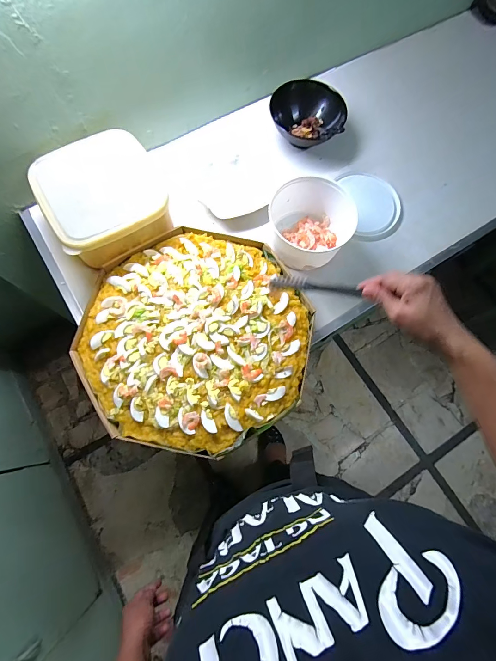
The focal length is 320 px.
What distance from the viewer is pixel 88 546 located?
102.9 cm

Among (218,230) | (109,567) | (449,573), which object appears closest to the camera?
(449,573)

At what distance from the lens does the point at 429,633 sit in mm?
174

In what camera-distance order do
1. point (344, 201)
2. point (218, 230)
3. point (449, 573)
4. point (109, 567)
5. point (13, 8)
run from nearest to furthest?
point (449, 573), point (13, 8), point (344, 201), point (218, 230), point (109, 567)

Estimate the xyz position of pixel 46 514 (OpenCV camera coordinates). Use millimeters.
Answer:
(-583, 532, 934)

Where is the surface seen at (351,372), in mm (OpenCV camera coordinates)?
(421, 170, 1321)

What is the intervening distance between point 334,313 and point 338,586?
0.491m

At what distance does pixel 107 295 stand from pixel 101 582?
0.975 meters

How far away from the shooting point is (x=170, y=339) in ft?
1.847

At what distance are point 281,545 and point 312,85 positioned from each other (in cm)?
84.0

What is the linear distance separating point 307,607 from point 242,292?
47.2 centimetres

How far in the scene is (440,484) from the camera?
119.9 cm

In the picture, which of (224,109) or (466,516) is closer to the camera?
(224,109)

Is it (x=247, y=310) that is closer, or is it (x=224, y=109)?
(x=247, y=310)

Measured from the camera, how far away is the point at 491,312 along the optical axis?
143.2 cm

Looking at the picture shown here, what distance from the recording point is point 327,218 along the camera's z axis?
2.242ft

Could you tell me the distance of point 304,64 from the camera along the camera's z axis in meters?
0.745

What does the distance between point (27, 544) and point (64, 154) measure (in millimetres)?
931

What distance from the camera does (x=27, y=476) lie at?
3.091ft

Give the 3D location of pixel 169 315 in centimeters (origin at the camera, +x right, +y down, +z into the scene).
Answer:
(-14.1, -2.6, 57.7)

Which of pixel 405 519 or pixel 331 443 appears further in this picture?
pixel 331 443

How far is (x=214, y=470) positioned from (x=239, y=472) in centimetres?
9.1

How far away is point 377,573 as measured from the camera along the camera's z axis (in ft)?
0.676
